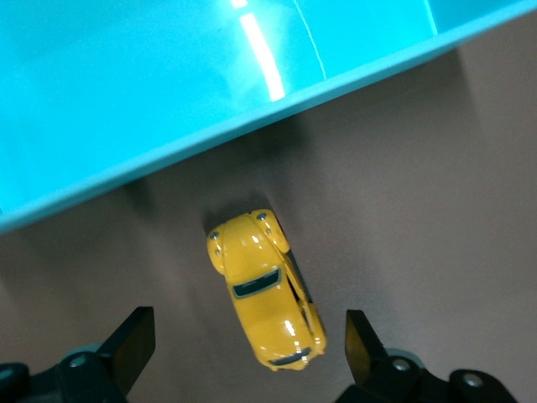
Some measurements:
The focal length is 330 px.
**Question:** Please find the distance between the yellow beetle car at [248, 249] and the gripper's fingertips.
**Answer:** Roughly 42 mm.

